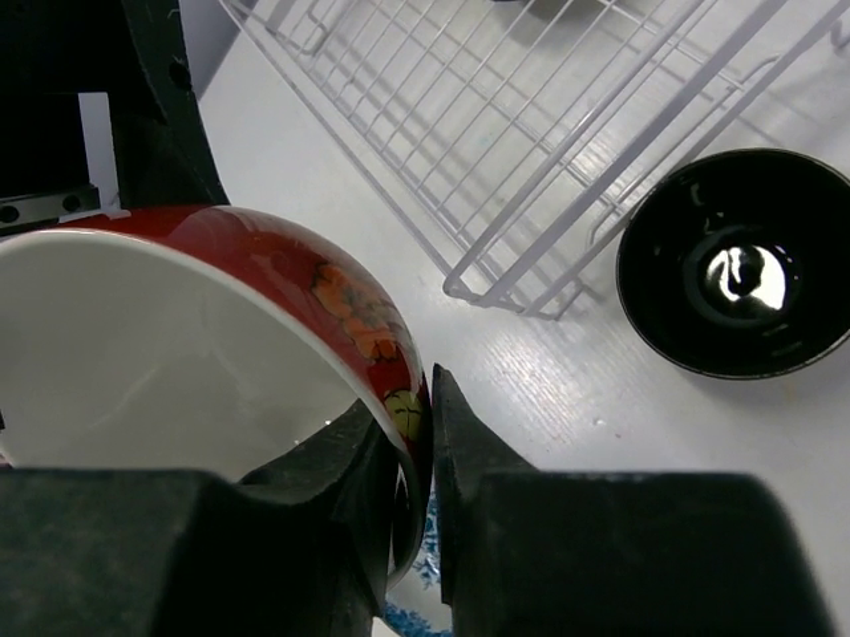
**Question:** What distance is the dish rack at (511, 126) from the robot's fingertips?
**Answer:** about 0.31 metres

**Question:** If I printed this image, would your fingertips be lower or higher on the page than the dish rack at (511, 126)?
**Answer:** lower

